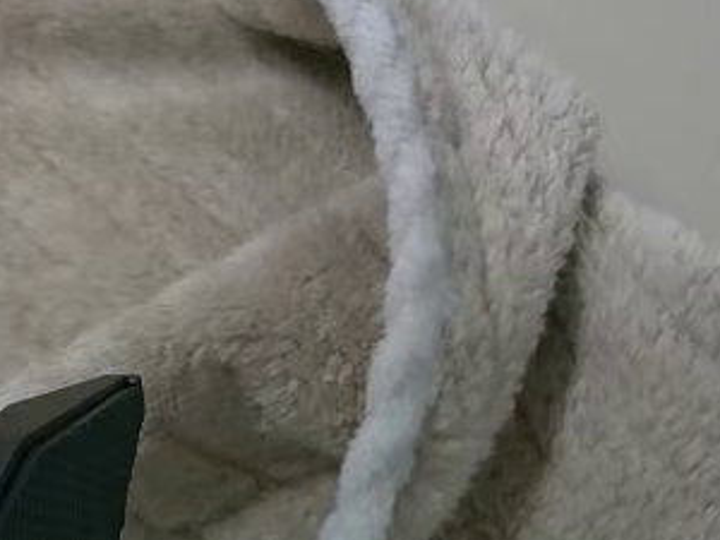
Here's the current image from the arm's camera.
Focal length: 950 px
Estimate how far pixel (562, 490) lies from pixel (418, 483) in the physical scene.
~2.2 centimetres
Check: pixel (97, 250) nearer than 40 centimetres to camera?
Yes
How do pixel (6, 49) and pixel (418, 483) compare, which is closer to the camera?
Pixel (418, 483)
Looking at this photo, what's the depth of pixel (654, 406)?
~12.4 centimetres
